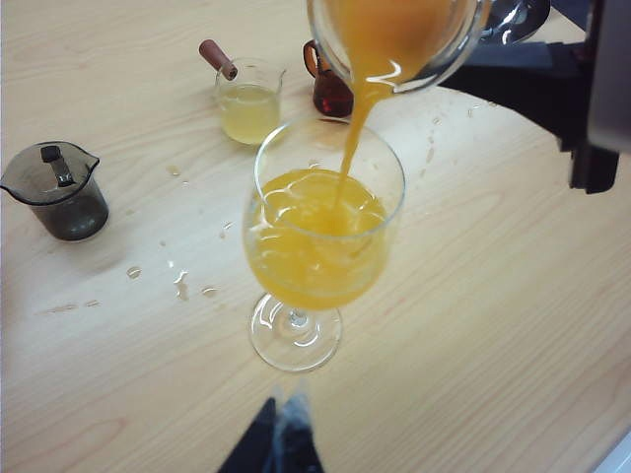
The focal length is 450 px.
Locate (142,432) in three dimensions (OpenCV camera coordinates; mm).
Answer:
(-124, 133, 308)

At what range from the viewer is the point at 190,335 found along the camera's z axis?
345mm

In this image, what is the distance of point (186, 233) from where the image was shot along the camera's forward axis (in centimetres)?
38.8

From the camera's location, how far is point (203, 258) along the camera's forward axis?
1.240ft

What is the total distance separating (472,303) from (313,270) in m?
0.237

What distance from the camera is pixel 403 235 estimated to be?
41.6 centimetres

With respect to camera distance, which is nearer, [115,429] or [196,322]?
[115,429]

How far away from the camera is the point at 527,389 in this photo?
1.175ft

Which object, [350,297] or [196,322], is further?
[196,322]

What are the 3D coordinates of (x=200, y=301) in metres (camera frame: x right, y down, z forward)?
(-0.099, 0.051, 0.359)

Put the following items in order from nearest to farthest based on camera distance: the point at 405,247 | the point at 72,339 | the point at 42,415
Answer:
the point at 42,415, the point at 72,339, the point at 405,247

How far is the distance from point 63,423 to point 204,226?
178mm

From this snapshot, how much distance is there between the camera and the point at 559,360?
0.374m

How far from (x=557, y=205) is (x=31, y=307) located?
48.1 centimetres

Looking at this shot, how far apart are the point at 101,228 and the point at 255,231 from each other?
0.231 meters

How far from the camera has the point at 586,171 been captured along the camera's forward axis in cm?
18.6

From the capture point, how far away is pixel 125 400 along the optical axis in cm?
31.7

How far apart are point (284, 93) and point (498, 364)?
0.341 metres

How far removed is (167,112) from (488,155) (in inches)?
13.25

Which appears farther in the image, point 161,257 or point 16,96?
point 16,96

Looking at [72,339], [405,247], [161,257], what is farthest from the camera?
[405,247]

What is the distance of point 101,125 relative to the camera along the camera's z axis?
0.433 metres

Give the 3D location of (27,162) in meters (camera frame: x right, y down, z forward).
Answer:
(-0.225, -0.057, 0.341)
